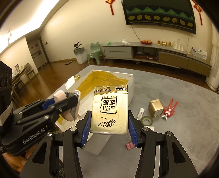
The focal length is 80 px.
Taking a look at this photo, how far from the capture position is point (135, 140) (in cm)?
6.8

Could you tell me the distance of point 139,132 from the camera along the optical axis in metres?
0.07

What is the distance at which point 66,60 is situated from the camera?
3197 millimetres

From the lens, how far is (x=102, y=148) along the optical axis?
239 millimetres

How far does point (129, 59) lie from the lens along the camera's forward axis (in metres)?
1.53

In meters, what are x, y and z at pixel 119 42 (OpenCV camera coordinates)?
(0.249, -1.067, 1.658)

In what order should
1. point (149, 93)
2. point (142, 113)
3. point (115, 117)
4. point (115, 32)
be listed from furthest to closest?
point (115, 32), point (149, 93), point (142, 113), point (115, 117)

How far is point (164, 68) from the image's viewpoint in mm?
1344

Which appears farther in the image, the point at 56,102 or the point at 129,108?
the point at 129,108

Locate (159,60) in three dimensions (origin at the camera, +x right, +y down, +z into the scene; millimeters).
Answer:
(870, -524, 1188)

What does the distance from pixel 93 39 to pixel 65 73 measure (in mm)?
1208

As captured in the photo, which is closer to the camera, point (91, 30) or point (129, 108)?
point (129, 108)

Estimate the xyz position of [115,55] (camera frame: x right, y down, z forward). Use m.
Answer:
(0.151, -0.725, 1.628)

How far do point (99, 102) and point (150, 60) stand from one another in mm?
1554

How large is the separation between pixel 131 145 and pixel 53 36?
4.25 meters

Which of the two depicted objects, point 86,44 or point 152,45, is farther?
point 86,44

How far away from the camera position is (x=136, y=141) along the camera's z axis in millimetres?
66

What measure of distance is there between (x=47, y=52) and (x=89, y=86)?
536.6cm

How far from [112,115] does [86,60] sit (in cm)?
255.3

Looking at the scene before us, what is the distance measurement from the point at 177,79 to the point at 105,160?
0.60m

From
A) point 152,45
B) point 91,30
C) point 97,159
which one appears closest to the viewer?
point 97,159

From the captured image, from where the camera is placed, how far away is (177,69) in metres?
1.24

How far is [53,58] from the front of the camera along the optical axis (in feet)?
12.08
